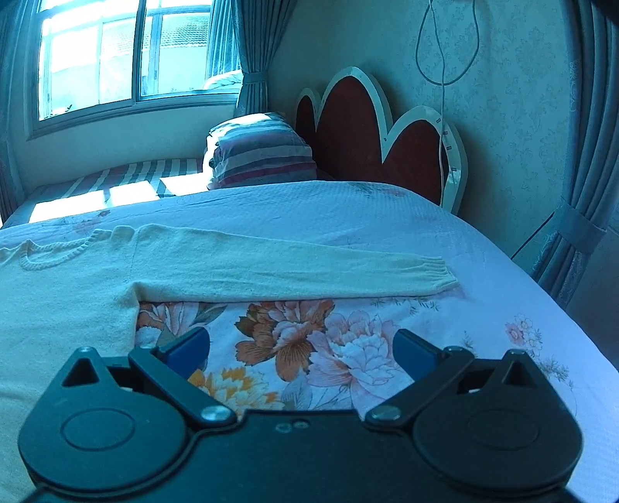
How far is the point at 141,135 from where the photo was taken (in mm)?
1543

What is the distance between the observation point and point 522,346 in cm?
25.6

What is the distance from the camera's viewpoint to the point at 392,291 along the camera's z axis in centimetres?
32.4

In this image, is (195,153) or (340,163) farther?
(195,153)

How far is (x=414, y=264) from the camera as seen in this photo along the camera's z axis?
0.373 metres

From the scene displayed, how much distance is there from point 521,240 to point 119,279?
89.9 centimetres

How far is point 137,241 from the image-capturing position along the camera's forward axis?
1.195 feet

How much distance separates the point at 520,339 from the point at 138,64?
7.174ft

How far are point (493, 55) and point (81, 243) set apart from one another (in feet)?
3.621

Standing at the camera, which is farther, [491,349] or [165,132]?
[165,132]

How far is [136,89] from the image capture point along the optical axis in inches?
54.86

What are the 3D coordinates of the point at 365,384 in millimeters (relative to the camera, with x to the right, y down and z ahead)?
(52, 101, 227)

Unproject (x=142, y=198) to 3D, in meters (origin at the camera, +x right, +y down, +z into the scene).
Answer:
(-0.742, -0.305, 1.159)

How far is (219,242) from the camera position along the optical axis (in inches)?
14.92

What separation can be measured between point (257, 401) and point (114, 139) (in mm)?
1984

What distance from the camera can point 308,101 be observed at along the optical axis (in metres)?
1.590

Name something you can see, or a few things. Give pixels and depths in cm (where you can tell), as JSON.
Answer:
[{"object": "striped pillow", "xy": [263, 154], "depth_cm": 121.8}, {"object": "cream sweater", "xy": [58, 309], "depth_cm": 23.5}, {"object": "window", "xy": [116, 58]}, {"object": "red headboard", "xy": [367, 127], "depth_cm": 111.4}]

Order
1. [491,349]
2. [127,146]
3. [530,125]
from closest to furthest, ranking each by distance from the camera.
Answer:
[491,349]
[530,125]
[127,146]
